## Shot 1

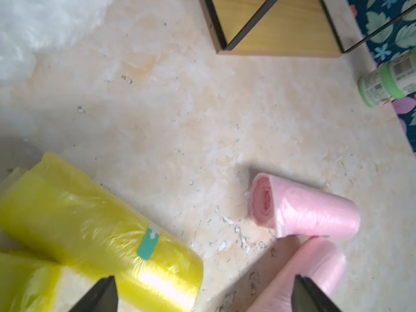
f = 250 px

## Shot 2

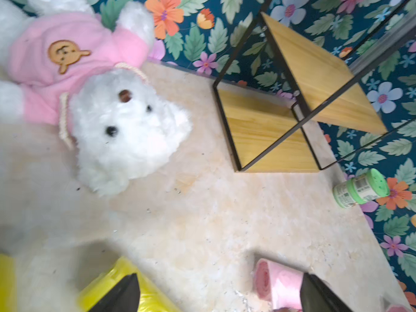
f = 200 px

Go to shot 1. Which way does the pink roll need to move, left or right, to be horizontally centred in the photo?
left
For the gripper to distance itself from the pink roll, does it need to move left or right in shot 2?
left
